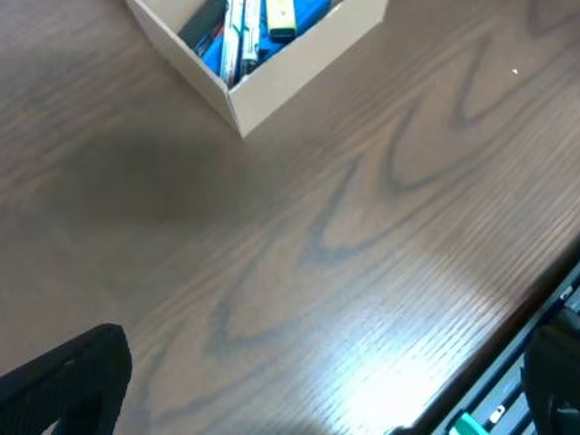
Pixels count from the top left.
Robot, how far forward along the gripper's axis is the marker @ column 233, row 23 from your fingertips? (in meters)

0.35

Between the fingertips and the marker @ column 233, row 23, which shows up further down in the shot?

the fingertips

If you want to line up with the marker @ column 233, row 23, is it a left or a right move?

left

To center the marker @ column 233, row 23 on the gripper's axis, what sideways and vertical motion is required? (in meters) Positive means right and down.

[-0.08, -0.04]

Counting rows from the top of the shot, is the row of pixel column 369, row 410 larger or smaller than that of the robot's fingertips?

larger

